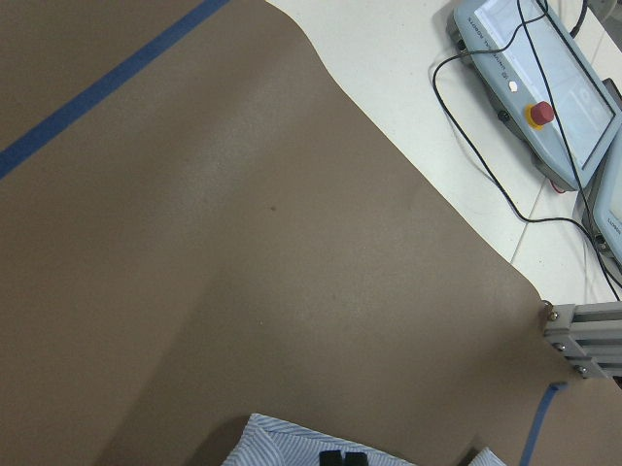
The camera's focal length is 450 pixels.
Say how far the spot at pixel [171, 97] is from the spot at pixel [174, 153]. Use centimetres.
Estimated: 3.7 cm.
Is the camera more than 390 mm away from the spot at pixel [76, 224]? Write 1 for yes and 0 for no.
0
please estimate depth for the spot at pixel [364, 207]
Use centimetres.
Estimated at 33.2 cm.
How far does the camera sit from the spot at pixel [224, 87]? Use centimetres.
I'd say 29.7 cm.
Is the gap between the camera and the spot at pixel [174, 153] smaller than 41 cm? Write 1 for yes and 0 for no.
1
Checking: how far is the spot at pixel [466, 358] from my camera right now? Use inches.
13.7 in or so.
